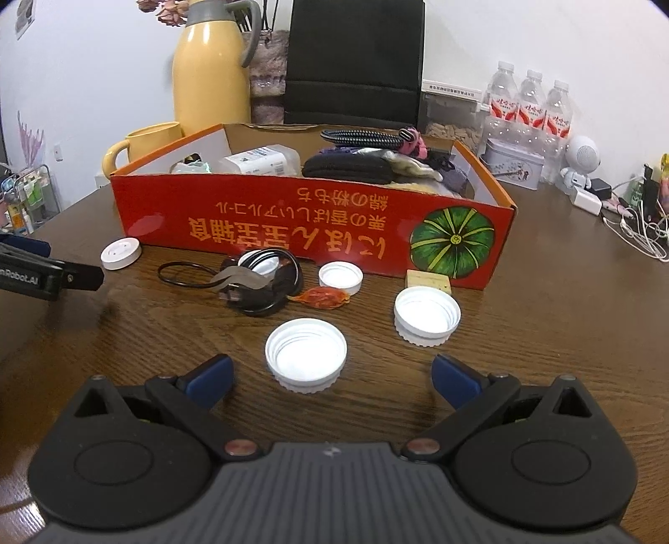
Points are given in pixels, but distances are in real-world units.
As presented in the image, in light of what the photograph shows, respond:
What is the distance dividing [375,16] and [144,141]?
0.432 metres

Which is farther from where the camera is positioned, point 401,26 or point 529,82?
point 529,82

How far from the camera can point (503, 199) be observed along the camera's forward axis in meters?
0.194

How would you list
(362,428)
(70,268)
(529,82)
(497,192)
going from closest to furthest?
(362,428)
(70,268)
(497,192)
(529,82)

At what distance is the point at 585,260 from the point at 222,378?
378 millimetres

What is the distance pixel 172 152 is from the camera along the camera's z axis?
0.960 ft

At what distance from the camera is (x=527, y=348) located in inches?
6.91

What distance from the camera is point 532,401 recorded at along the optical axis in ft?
0.239

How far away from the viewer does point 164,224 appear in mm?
232

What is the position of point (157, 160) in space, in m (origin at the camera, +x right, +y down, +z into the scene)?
(-0.183, -0.125, 0.271)

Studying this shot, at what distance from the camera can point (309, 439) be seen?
130 mm

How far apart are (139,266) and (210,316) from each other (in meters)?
0.101

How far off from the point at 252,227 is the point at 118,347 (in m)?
0.127

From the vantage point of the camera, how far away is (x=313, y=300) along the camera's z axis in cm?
19.4

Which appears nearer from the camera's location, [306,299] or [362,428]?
[362,428]

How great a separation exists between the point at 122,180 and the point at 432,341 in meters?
0.268

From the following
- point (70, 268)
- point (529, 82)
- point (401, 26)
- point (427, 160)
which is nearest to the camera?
point (70, 268)

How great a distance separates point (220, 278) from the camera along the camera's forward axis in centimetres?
19.5

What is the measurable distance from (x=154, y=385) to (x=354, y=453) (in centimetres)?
6.1

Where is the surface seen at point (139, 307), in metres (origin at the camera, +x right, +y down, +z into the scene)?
(-0.138, 0.020, 0.190)

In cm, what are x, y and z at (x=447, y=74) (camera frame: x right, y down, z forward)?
(22.9, -41.5, 50.2)

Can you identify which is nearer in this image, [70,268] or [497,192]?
[70,268]

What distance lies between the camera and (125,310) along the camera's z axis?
187 mm
